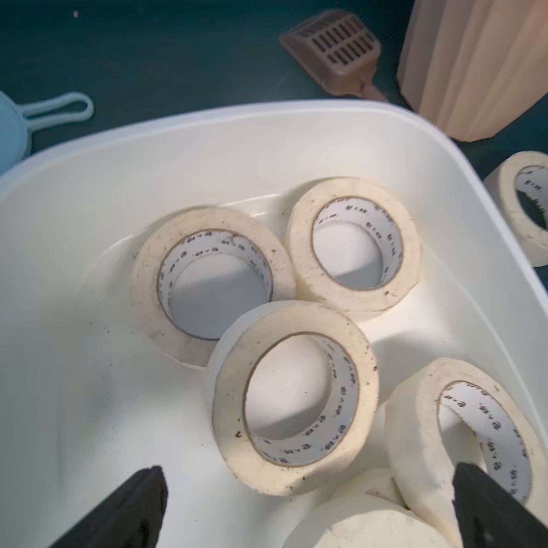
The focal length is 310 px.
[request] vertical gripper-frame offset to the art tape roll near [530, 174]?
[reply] 0.038 m up
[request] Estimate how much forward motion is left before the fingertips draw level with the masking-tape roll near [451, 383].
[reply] Around 0.107 m
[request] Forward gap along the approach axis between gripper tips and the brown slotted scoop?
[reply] Around 0.332 m
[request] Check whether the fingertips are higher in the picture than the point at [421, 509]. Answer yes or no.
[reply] Yes
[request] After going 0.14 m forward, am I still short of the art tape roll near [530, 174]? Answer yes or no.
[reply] Yes
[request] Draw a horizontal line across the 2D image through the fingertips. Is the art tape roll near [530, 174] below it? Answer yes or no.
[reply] No
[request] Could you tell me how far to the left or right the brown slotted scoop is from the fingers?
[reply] 0.022 m right
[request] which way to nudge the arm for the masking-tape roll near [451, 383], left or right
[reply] Right
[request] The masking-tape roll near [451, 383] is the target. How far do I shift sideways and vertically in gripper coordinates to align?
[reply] 0.102 m right, then 0.073 m down
